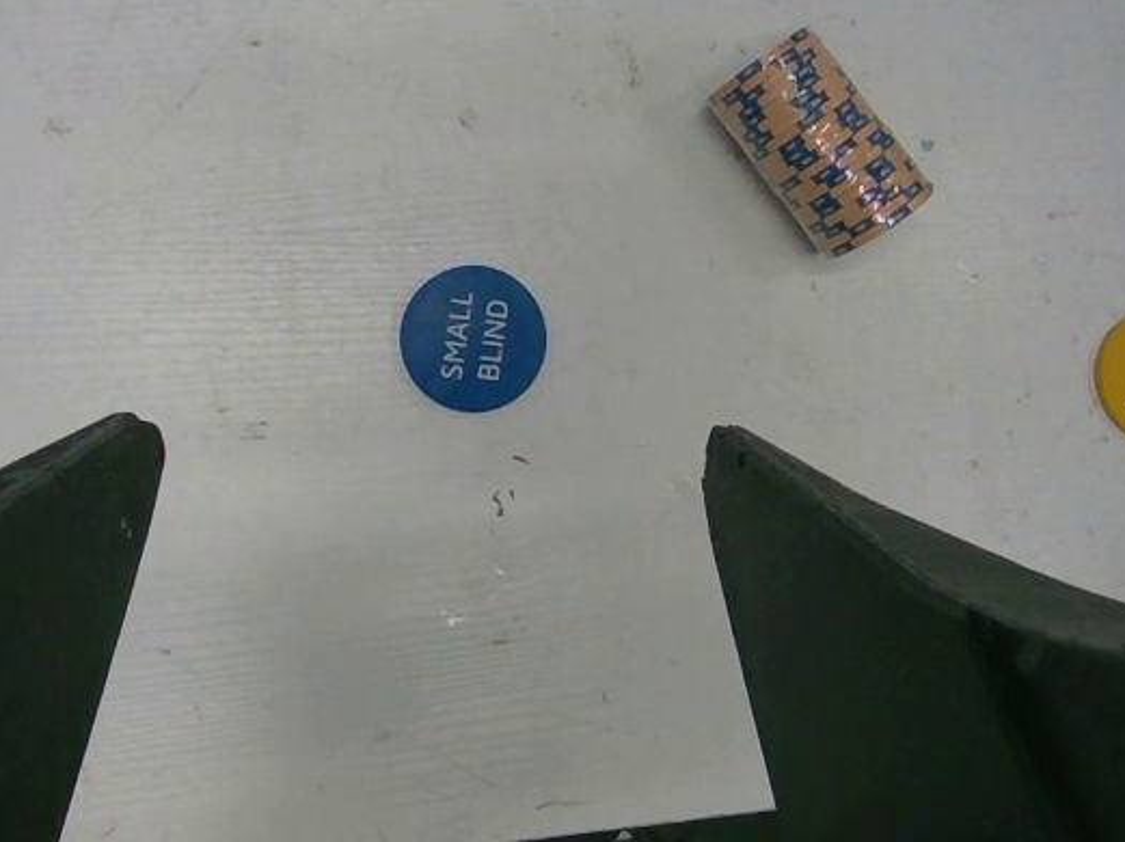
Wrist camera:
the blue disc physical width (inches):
1.9
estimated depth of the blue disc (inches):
12.4
